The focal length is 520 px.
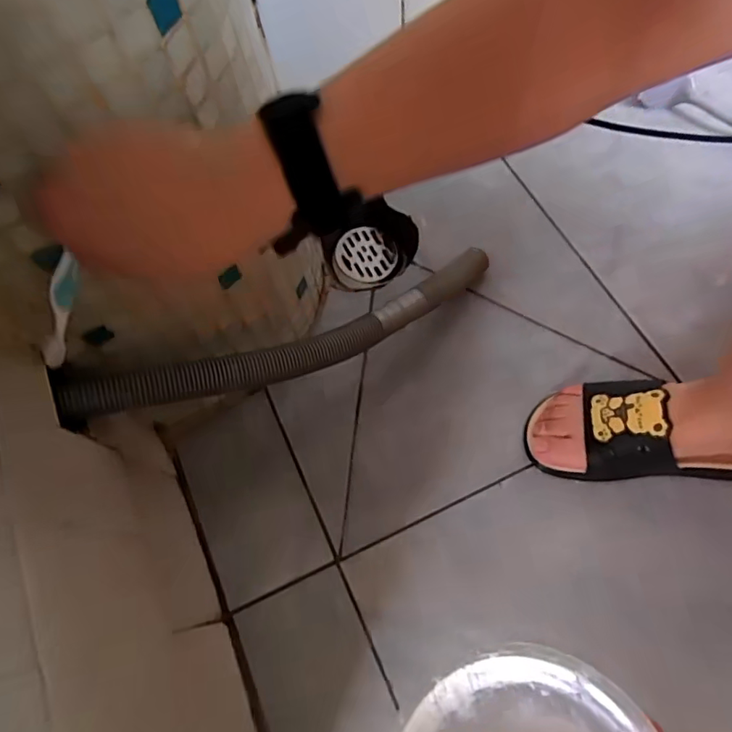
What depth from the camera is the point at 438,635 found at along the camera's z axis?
0.468 meters

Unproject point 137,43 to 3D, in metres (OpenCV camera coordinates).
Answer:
(-0.115, -0.162, 0.263)

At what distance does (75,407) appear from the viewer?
1.271 feet

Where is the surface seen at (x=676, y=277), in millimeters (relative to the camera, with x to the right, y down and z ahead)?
(350, -100, 588)

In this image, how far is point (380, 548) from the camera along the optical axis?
1.666 feet

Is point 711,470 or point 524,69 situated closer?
point 524,69

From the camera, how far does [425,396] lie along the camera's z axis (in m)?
0.581

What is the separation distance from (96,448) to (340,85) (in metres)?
0.306

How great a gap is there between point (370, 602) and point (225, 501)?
0.180m

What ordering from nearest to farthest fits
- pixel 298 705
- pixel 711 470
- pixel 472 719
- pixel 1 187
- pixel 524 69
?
pixel 472 719 → pixel 524 69 → pixel 1 187 → pixel 298 705 → pixel 711 470

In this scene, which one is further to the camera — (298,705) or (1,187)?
(298,705)

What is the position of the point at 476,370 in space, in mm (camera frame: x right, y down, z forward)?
(126, 5, 594)

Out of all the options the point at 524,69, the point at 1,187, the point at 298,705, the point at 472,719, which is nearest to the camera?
the point at 472,719

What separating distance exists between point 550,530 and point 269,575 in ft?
0.895

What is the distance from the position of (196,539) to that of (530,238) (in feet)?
1.672

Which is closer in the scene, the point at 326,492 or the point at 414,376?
the point at 326,492

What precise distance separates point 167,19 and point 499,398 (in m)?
0.449

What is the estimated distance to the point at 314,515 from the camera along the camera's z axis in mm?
530

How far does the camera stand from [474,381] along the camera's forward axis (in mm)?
588

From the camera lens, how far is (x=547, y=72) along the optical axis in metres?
0.222

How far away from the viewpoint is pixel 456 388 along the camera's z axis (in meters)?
0.586

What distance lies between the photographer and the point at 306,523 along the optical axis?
52.7cm

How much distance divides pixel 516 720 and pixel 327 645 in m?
0.310
